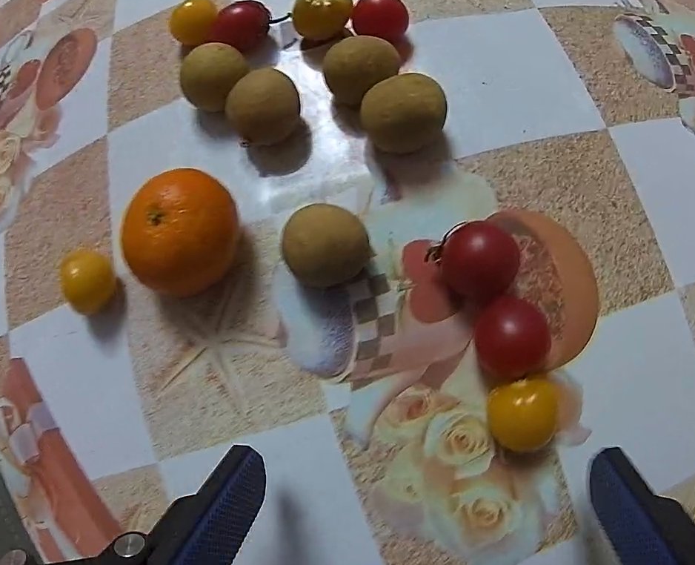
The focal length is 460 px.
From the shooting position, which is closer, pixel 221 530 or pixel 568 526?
pixel 221 530

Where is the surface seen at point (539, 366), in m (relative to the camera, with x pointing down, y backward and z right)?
(0.024, -0.121, 0.055)

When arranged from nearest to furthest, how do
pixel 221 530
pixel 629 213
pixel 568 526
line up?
pixel 221 530 → pixel 568 526 → pixel 629 213

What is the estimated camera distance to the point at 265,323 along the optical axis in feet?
0.477

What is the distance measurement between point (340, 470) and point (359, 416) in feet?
0.060

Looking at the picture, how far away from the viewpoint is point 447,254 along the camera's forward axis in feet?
0.420

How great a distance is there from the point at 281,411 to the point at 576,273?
4.18 inches

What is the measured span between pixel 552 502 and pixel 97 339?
0.168m

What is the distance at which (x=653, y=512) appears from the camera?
68mm

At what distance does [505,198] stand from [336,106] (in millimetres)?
70

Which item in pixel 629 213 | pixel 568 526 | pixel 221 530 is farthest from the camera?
pixel 629 213

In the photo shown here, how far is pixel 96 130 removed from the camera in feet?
0.567

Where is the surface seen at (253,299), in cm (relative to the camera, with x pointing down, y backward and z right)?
(0.5, -14.8, -3.1)

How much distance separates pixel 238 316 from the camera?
147 millimetres

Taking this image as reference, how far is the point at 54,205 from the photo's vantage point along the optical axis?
0.550ft

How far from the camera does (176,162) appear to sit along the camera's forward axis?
163mm

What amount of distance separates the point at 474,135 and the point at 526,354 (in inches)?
3.17

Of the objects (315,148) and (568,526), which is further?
(315,148)

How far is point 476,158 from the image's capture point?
0.492 feet

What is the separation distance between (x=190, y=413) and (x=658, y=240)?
17.4 centimetres

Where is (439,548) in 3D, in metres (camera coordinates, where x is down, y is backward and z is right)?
(0.083, -0.123, 0.026)

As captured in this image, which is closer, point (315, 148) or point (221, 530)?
point (221, 530)

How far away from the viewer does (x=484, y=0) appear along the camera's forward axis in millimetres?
168
